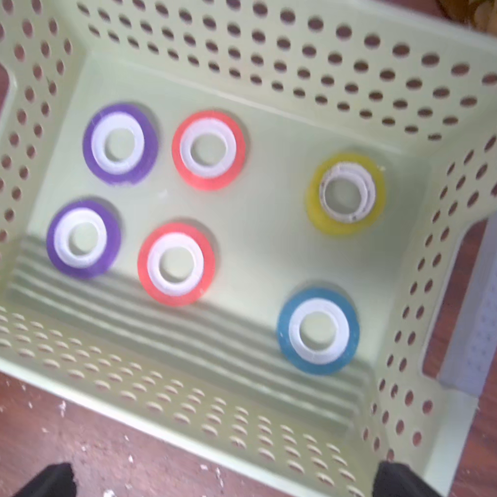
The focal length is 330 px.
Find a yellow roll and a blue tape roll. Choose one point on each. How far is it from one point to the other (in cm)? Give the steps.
Yellow roll: pixel (335, 228), depth ≈ 23.0 cm
Blue tape roll: pixel (322, 299), depth ≈ 22.9 cm
Difference across the image ≈ 4.7 cm
Depth difference = 23.0 - 22.9 = 0.1 cm
Total distance = √(difference across the image² + depth difference²) = √(4.7² + 0.1²) = 4.7 cm
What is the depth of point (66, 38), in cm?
23.3
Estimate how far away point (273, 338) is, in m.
0.240
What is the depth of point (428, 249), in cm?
20.8
